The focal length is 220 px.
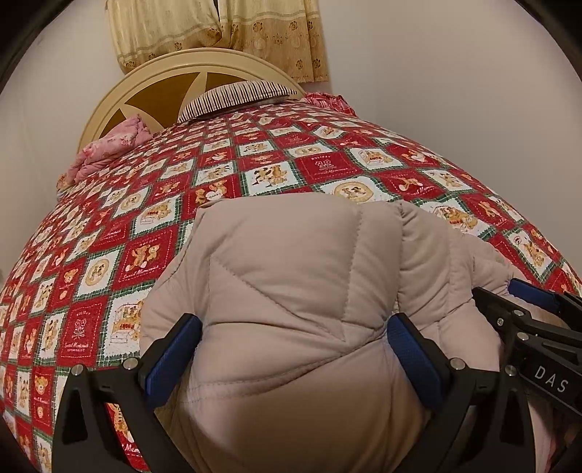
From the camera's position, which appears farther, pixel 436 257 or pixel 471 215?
pixel 471 215

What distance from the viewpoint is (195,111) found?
36.52 inches

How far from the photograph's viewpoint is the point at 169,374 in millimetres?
66

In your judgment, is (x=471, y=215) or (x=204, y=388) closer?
(x=204, y=388)

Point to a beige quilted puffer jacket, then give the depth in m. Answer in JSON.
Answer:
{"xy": [301, 277], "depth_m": 0.086}

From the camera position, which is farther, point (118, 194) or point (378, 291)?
point (118, 194)

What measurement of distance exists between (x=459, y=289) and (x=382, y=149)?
1.214 feet

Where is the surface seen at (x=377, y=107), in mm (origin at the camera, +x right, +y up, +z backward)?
(685, 1173, -1480)

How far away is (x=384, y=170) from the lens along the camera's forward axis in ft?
1.059

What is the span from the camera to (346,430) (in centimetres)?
6.0

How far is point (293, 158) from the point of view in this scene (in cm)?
38.8

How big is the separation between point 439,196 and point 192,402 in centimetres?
33.4

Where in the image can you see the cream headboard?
[152, 76]

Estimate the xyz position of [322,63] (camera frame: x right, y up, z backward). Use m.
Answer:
(0.202, 1.328, -1.178)

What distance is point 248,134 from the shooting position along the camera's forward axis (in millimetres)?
561

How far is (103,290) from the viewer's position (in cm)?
19.9

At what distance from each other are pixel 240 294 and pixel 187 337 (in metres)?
0.032

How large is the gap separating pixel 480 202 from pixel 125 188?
29.04 inches

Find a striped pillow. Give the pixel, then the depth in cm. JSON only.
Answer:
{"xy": [236, 96], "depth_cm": 95.2}

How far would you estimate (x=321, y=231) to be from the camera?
0.297ft
